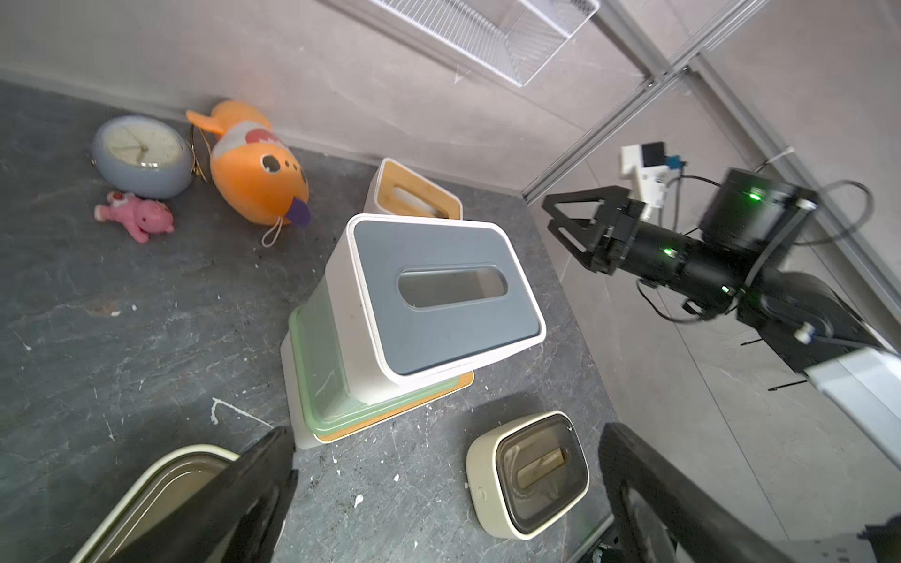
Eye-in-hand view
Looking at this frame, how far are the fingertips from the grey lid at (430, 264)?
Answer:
~171 mm
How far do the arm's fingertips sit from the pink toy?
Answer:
~435 mm
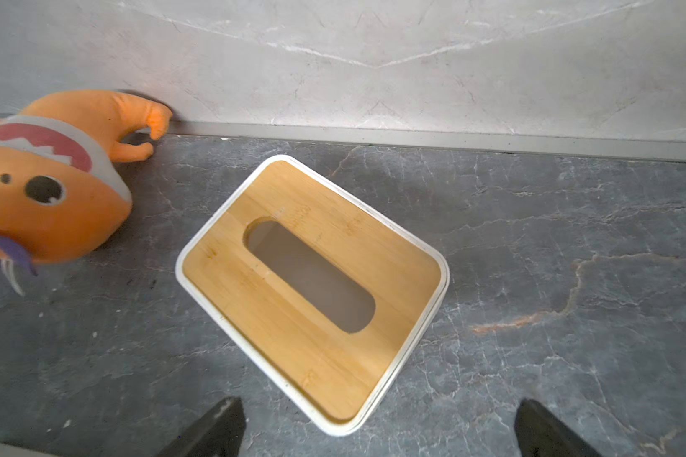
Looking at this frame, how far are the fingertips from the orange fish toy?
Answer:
~332 mm
